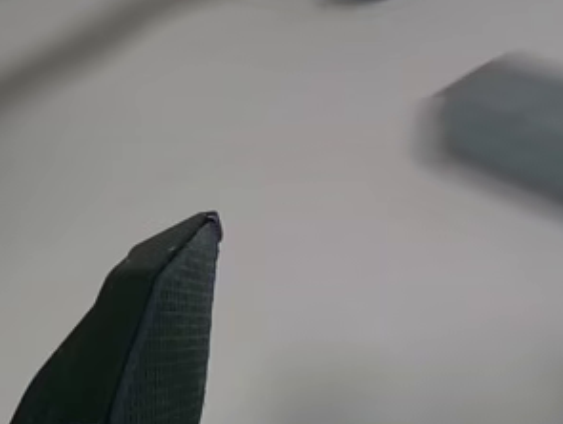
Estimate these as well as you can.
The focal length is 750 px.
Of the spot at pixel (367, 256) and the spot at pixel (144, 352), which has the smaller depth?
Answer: The spot at pixel (144, 352).
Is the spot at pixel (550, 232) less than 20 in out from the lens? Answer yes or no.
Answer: Yes.
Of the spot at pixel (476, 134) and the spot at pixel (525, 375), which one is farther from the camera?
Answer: The spot at pixel (476, 134).
